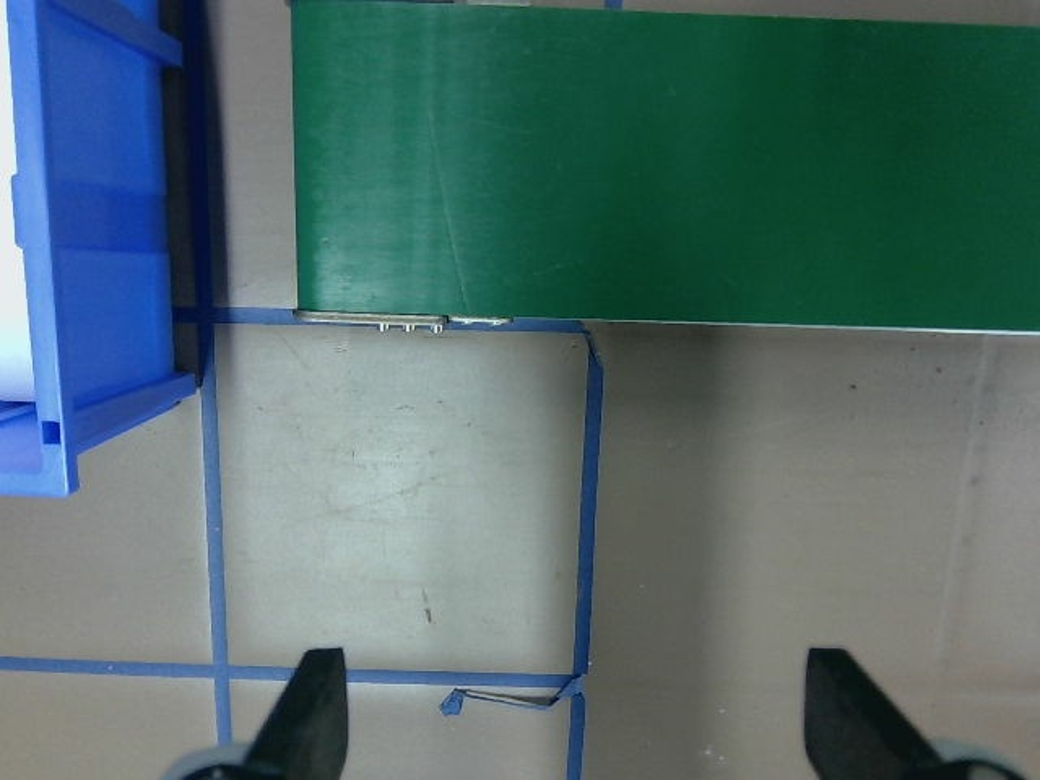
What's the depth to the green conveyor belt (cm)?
37.8 cm

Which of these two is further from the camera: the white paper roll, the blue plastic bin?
the white paper roll

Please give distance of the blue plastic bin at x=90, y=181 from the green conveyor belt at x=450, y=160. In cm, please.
17.3 cm

